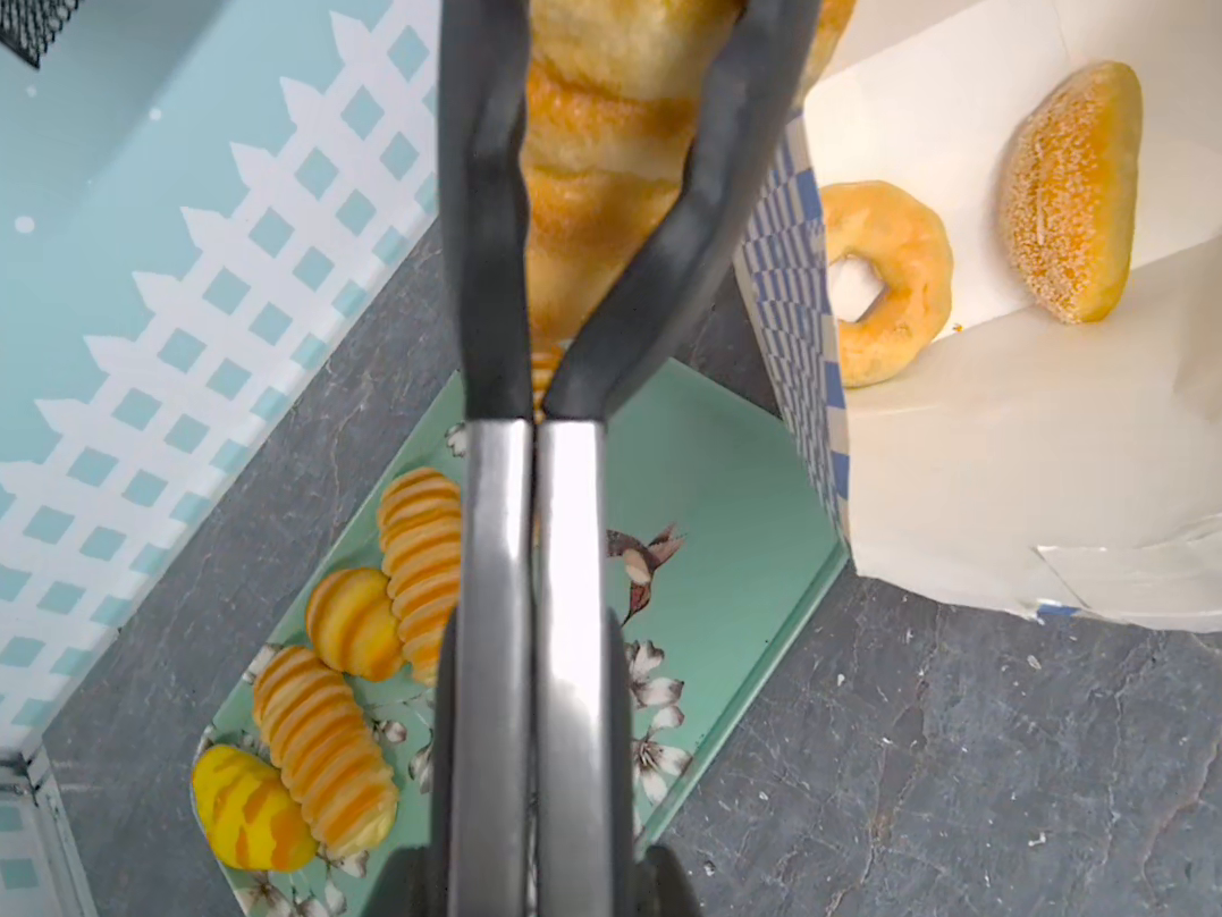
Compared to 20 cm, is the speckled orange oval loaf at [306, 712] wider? No.
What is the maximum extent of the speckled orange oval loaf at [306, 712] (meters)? 0.141 m.
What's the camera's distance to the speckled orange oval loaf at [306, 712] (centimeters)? 51.1 cm.
